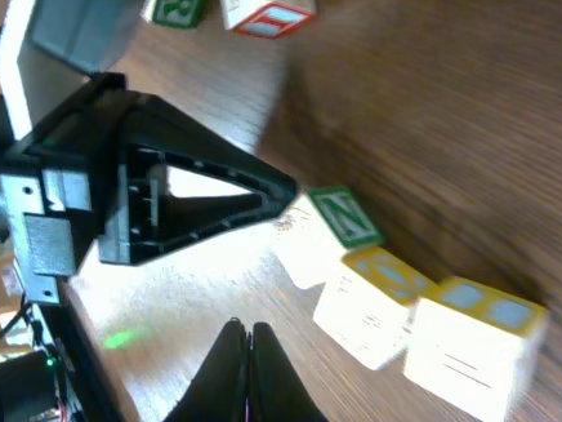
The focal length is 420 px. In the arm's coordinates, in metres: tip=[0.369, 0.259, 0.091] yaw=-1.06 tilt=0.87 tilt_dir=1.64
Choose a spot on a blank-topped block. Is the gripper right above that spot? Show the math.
Blank-topped block: pixel (365, 310)
Going straight down, the gripper lands at: (432, 262)
Gap right in the image ≈ -0.011 m
Gap up in the image ≈ -0.014 m
Image right, in the arm's axes = (cos(yaw), sin(yaw)) = (cos(-1.06), sin(-1.06)) = (0.489, -0.872)
Image up, in the arm's axes = (-sin(yaw), cos(yaw)) = (0.872, 0.489)
Move = gap right × image right + gap up × image up = -0.011 × (0.489, -0.872) + (-0.014) × (0.872, 0.489) = (-0.018, 0.003) m
New position = tip + move = (0.369, 0.259) + (-0.018, 0.003) = (0.351, 0.262) m
Distance to move = √((-0.018)² + 0.003²) = 0.018 m
Lined up (within 0.02 m)? 0.018 < 0.02, so yes
